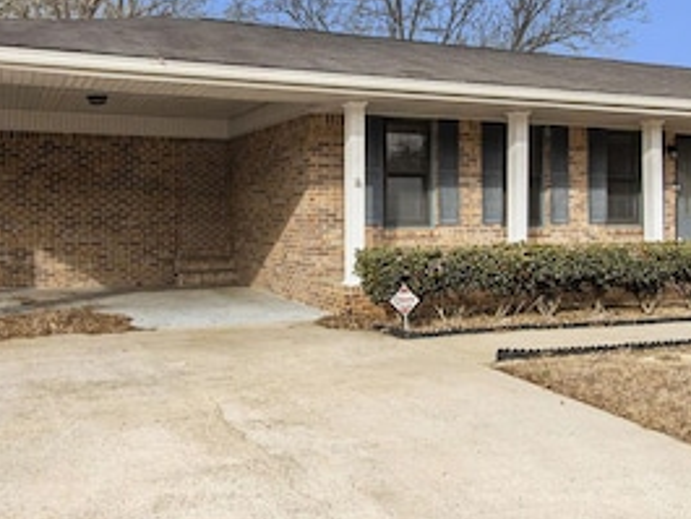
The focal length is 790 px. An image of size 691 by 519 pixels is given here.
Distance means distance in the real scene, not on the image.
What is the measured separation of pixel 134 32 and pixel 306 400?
18.0ft

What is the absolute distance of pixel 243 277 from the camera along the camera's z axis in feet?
39.6

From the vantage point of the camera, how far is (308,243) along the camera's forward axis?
9.57m

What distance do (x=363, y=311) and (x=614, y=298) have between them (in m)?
3.45

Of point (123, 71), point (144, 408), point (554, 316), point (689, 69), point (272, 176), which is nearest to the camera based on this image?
point (144, 408)

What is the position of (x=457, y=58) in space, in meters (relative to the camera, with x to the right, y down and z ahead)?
(1.63, -2.91, 11.41)

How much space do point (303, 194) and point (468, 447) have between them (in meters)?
5.64

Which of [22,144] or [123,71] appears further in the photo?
[22,144]

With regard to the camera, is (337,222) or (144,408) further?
(337,222)

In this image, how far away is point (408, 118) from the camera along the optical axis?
986 cm

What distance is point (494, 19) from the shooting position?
25.4 meters

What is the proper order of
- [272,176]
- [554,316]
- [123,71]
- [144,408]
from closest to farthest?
1. [144,408]
2. [123,71]
3. [554,316]
4. [272,176]

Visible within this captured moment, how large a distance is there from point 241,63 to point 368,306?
2.94 metres

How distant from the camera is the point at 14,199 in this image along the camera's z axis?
11308 mm

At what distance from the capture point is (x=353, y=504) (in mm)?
3519

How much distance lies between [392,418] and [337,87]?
4314 mm

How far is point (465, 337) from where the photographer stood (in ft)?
26.0

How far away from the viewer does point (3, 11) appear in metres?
20.7

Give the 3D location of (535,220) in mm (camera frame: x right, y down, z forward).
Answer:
(2572, -536, 10672)

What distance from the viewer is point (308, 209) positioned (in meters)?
9.47

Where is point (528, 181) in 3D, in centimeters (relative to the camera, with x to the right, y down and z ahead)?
(241, -104, 1040)

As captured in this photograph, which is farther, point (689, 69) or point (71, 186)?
point (689, 69)

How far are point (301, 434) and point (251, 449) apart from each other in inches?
15.4
